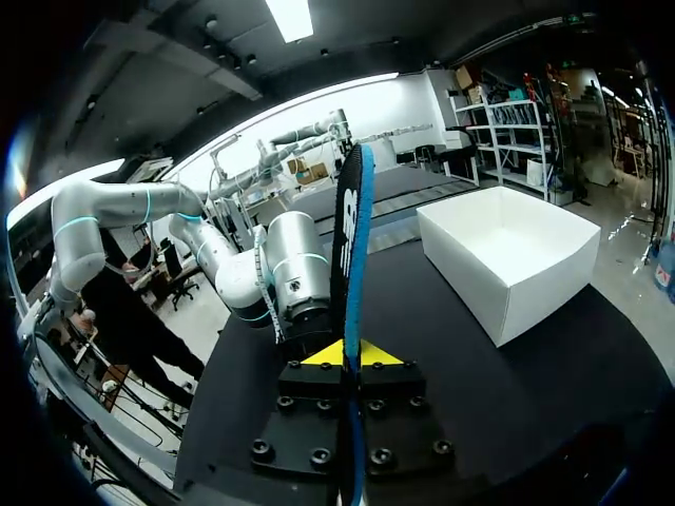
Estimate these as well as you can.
Operator: The spot at (319,85) closer than the shoebox at (527,285)? Reply YES or NO.
Robot: NO
Operator: Taking depth into account, what's the distance between the spot at (226,118) and the shoebox at (527,285)? Give it in metres. A rough figure will do.
Robot: 5.4
Operator: The spot at (454,113) — depth? Give it in metres. A rough figure will do.
Robot: 3.6
Operator: depth of the spot at (226,118) relative to the spot at (276,166), how much more
Give it in metres. A rough figure will do.
Robot: 2.2
